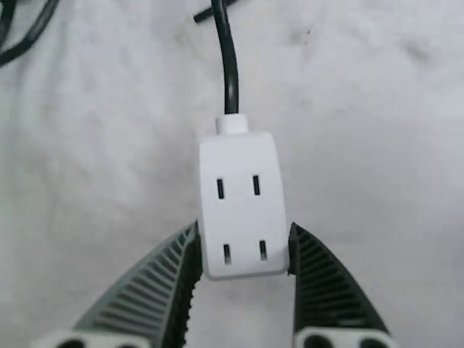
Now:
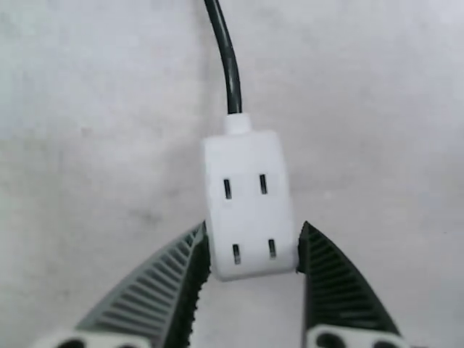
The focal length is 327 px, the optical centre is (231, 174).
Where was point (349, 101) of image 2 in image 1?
[359, 171]
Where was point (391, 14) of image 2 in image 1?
[397, 106]
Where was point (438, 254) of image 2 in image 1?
[429, 310]
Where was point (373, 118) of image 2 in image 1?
[377, 186]
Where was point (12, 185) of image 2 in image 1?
[64, 211]
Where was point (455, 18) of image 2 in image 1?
[450, 113]
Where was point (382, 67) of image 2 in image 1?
[387, 147]
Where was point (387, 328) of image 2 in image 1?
on the gripper
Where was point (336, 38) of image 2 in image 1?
[350, 120]
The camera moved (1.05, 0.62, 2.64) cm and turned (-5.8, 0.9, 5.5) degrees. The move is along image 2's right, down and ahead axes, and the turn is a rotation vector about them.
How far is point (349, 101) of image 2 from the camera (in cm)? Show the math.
In image 1: (359, 171)
Lens distortion: small
Without the rotation = (359, 171) rotated by (5.8, -0.9, -5.5) degrees = (352, 126)
Disparity in y = 126 − 101 = 25 px
Pixels from centre = 126 − 174 = -48 px
Depth = (focal length × move down − pixels from centre × move ahead) / disparity = (327 × 0.62 − (-48) × 2.64) / 25 = (202.74 − (-126.72)) / 25 = 329.46 / 25 = 13.2 cm
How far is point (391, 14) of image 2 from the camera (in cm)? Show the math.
In image 1: (397, 106)
Lens distortion: small
Without the rotation = (397, 106) rotated by (5.8, -0.9, -5.5) degrees = (386, 55)
Disparity in y = 55 − 14 = 41 px
Pixels from centre = 55 − 174 = -119 px
Depth = (focal length × move down − pixels from centre × move ahead) / disparity = (327 × 0.62 − (-119) × 2.64) / 41 = (202.74 − (-314.16)) / 41 = 516.9 / 41 = 12.6 cm
